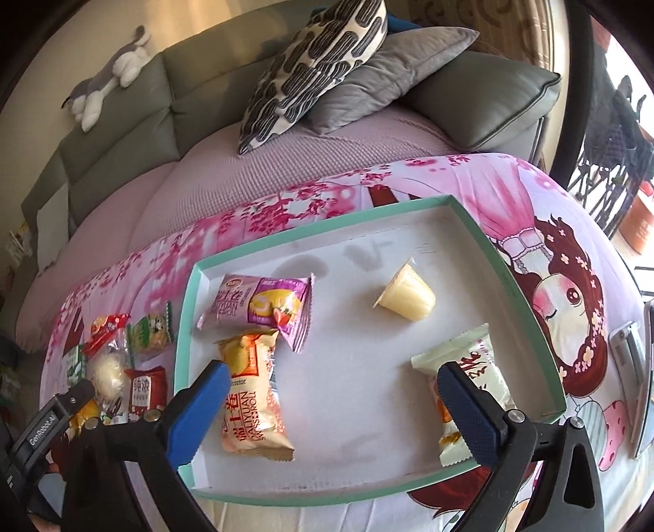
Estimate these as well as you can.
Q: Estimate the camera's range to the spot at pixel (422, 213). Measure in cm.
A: About 24.1cm.
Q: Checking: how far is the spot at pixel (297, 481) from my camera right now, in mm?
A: Close to 144mm.
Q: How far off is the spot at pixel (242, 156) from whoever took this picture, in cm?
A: I'd say 41.9cm.
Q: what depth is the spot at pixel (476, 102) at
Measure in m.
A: It's 0.290m away.
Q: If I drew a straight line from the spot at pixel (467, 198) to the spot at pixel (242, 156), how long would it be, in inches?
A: It comes to 15.8in.
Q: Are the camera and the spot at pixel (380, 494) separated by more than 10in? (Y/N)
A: N
